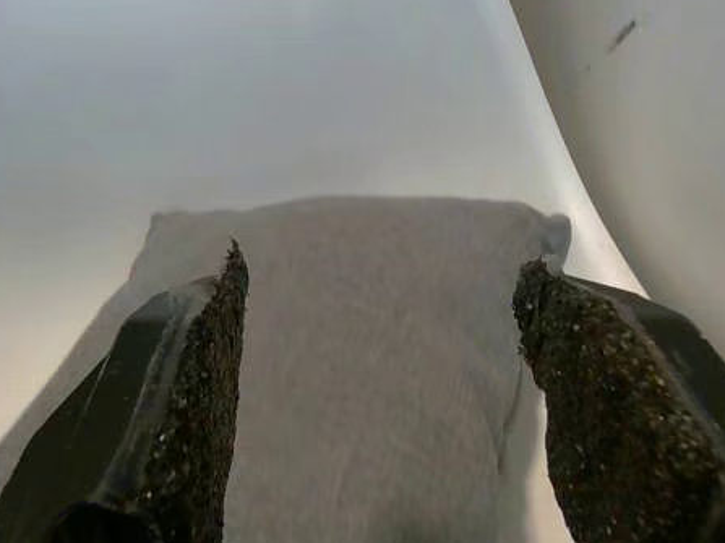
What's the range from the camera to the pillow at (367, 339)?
about 11.0 in
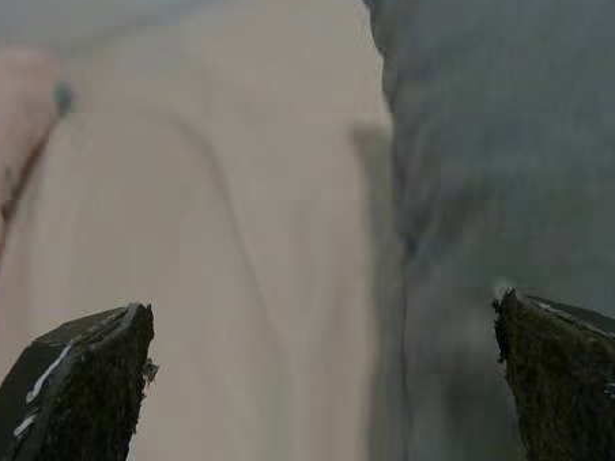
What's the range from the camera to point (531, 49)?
about 9.4 in
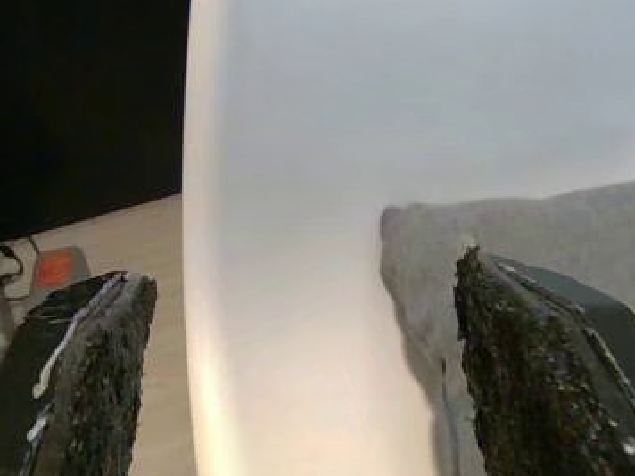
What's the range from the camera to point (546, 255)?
about 14.3 in
